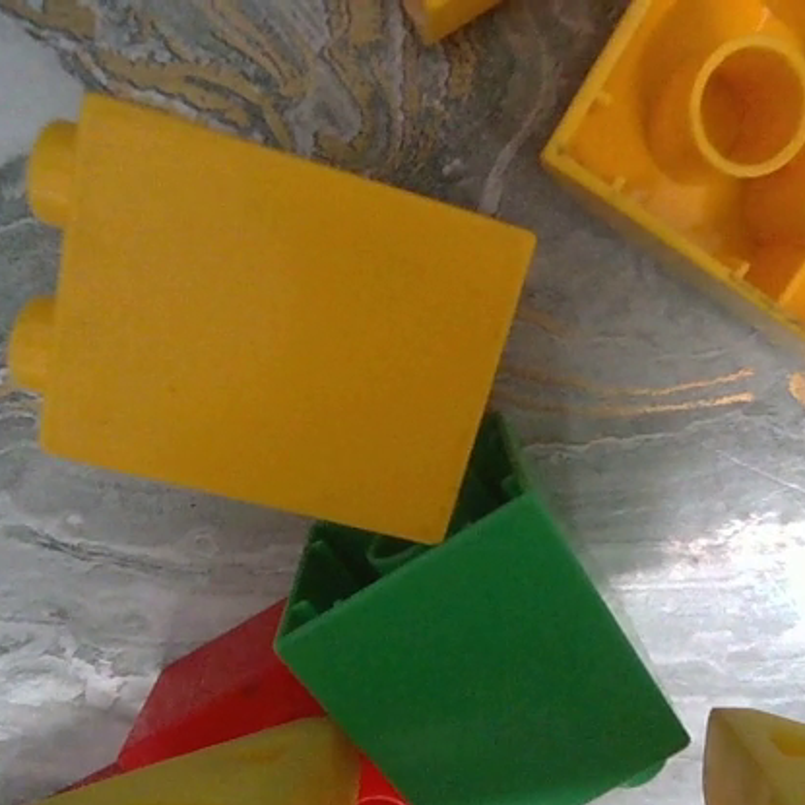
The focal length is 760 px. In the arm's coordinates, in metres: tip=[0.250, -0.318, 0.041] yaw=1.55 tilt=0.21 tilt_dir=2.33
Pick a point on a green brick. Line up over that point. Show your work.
Green brick: at (474, 664)
Spot straight below the gripper: (526, 753)
Error right in the image ≈ -0.006 m
Error up in the image ≈ 0.017 m
Image right, in the arm's axes = (cos(yaw), sin(yaw)) = (cos(1.55), sin(1.55)) = (0.021, 1.000)
Image up, in the arm's axes = (-sin(yaw), cos(yaw)) = (-1.000, 0.021)
Move = error right · image right + error up · image up = -0.006 · (0.021, 1.000) + 0.017 · (-1.000, 0.021) = (-0.017, -0.006) m
Goal = tip + move = (0.250, -0.318) + (-0.017, -0.006) = (0.233, -0.324) m
Length of the move = √((-0.017)² + (-0.006)²) = 0.018 m
Lined up before the move (within 0.02 m)? 0.018 < 0.02, so yes
